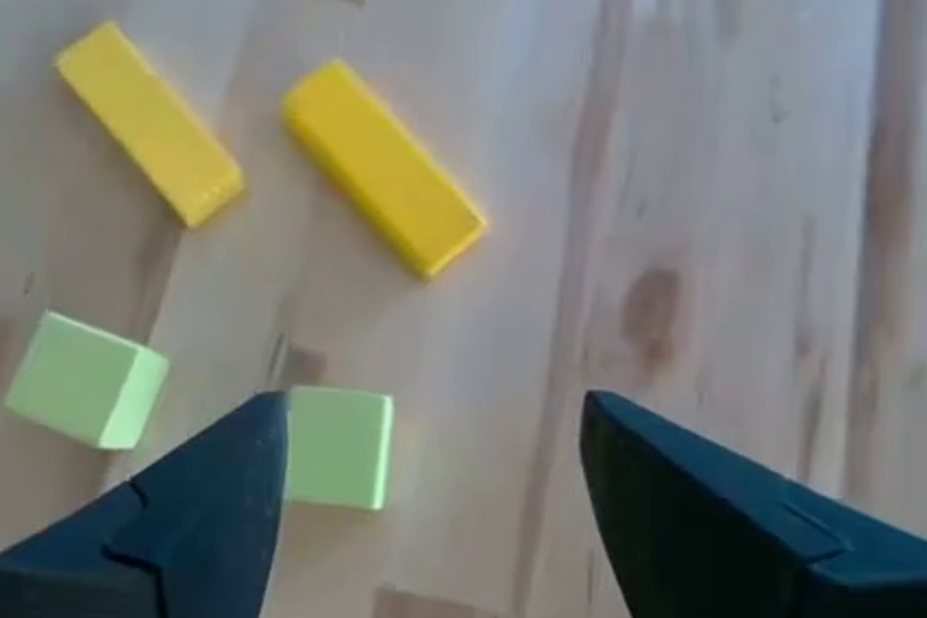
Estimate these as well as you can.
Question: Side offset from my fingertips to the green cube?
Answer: left 20 millimeters

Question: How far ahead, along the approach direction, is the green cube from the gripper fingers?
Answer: about 67 millimeters

